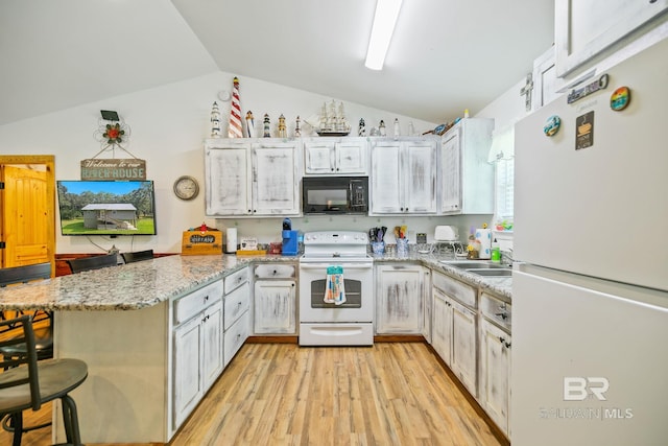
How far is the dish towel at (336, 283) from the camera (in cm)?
281.6
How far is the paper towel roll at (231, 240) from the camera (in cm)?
341.2
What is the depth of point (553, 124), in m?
0.951
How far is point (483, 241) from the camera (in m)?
2.717
